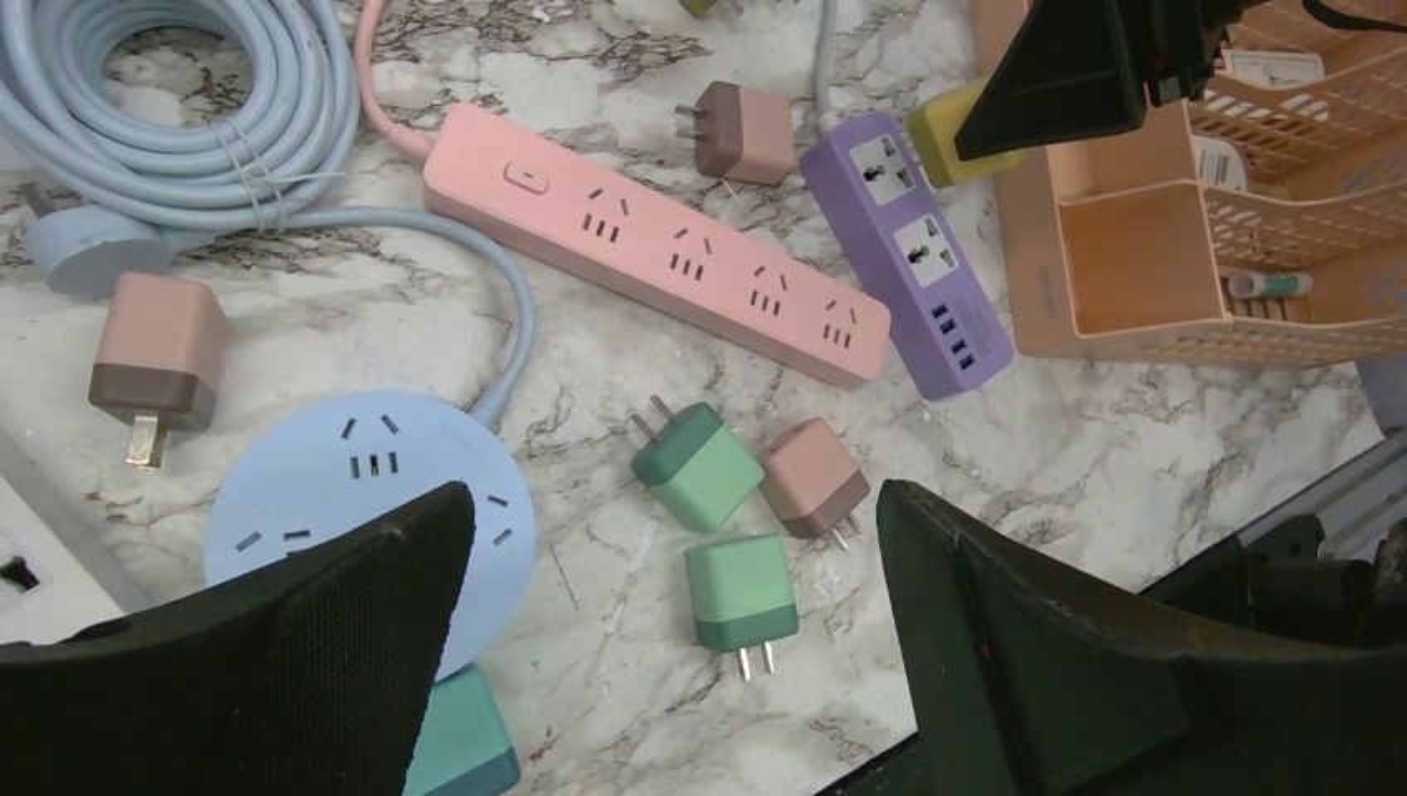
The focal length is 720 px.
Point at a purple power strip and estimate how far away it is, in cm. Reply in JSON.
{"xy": [861, 173], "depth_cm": 37.8}
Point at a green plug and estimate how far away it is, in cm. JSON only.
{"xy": [696, 468], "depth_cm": 31.2}
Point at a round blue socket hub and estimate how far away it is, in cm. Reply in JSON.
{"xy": [369, 448], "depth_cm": 25.7}
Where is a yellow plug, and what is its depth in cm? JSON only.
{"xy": [934, 123], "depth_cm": 34.3}
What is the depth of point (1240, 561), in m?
0.495
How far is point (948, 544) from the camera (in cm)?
10.9
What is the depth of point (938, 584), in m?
0.113
